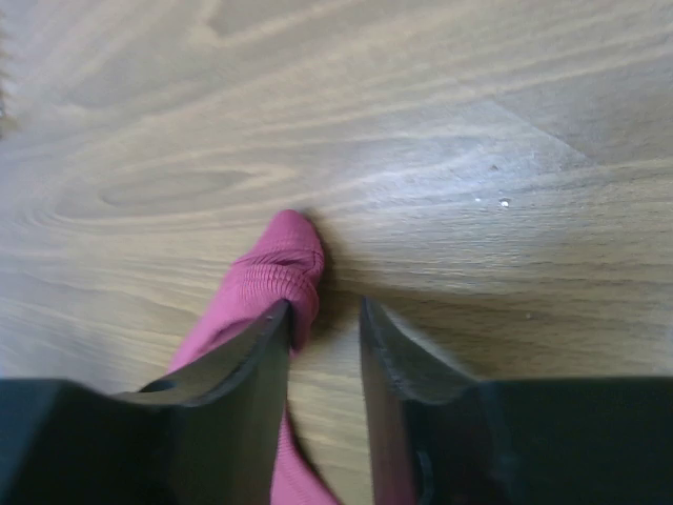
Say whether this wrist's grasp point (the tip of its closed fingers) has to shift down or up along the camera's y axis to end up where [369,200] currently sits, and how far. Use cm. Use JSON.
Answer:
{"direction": "up", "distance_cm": 3.9}

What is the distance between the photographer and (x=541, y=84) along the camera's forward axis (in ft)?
0.37

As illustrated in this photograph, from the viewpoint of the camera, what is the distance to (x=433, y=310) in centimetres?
14.4

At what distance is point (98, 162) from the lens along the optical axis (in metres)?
0.28

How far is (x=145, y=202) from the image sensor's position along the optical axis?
0.823 feet

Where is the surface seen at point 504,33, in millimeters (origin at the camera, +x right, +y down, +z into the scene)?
(47, -63, 117)

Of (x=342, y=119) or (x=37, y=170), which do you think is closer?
(x=342, y=119)

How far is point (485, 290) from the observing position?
131 millimetres

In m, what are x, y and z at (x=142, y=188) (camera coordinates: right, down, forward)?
(-0.119, -0.040, 0.251)

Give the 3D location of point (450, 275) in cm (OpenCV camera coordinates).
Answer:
(3.7, 0.6, 13.8)

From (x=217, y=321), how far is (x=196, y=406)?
131 millimetres

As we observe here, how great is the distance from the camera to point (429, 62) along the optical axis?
131mm

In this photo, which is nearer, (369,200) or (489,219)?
(489,219)

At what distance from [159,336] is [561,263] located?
0.24 metres

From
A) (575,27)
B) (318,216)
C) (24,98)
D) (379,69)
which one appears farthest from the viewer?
(24,98)

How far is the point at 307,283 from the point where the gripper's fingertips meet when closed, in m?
0.01

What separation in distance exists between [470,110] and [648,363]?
0.279 feet

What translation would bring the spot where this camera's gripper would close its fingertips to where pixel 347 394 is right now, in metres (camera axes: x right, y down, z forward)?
(0.009, 0.039, 0.025)

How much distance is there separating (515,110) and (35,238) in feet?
1.40

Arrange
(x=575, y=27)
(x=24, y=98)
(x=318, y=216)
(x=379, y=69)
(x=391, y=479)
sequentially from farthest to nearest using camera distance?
(x=24, y=98)
(x=318, y=216)
(x=379, y=69)
(x=575, y=27)
(x=391, y=479)

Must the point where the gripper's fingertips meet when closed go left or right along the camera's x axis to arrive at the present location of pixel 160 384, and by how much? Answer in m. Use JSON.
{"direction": "left", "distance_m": 0.027}

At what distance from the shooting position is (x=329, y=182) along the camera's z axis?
163mm

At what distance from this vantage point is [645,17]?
0.10 m

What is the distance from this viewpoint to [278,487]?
20.4 cm

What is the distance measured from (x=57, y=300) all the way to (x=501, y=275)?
392mm

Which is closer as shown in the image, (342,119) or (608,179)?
(608,179)

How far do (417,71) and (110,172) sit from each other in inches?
8.80
